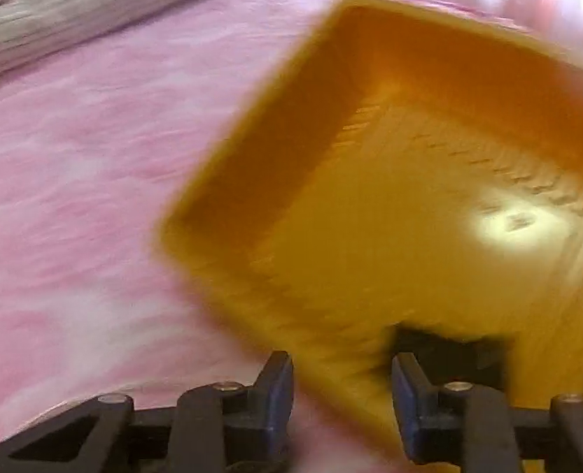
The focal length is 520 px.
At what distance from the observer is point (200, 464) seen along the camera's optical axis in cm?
7.4

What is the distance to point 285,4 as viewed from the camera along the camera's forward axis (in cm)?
69.8

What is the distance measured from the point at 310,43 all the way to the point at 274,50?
289 mm

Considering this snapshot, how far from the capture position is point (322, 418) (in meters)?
0.238

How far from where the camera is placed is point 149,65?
563 millimetres

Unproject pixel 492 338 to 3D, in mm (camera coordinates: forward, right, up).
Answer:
(237, 97, -50)

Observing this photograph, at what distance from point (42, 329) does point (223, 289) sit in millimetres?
126

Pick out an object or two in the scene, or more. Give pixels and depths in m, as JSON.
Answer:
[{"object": "yellow tray", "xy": [246, 131], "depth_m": 0.301}]

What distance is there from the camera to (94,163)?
1.375 ft

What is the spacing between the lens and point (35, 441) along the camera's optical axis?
7.8 centimetres

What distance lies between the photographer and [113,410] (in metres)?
0.090

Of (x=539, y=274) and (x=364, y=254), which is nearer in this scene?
(x=539, y=274)

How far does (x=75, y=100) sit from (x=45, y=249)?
0.232 meters

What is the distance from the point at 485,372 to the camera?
0.210 metres

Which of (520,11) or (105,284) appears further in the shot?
(520,11)

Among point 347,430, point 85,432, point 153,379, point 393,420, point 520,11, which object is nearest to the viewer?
point 85,432

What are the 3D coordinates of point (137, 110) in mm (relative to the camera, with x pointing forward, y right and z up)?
(484, -152, 122)

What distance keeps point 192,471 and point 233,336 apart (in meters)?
0.213
